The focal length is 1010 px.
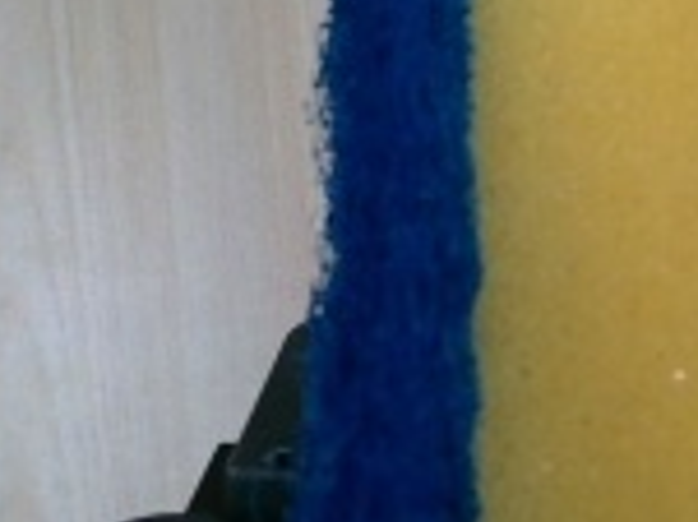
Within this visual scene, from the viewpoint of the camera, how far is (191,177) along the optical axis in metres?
0.24

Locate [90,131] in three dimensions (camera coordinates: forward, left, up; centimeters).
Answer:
(24.6, 6.0, 3.0)

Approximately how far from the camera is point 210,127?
24.2 cm

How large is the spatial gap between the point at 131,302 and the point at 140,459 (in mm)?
36

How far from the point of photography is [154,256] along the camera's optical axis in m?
0.23

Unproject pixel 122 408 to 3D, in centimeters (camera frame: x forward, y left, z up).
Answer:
(21.7, 4.7, -3.2)

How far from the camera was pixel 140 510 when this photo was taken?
0.21 metres

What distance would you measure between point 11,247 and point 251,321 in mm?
59

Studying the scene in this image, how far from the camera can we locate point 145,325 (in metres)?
0.22

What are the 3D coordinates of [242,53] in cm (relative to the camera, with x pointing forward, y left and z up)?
(25.0, 2.5, 5.0)

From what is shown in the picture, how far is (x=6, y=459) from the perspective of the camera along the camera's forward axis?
215mm

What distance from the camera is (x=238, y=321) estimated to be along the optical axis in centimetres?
22.1

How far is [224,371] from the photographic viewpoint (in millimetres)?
217

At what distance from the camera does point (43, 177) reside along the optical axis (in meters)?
0.24
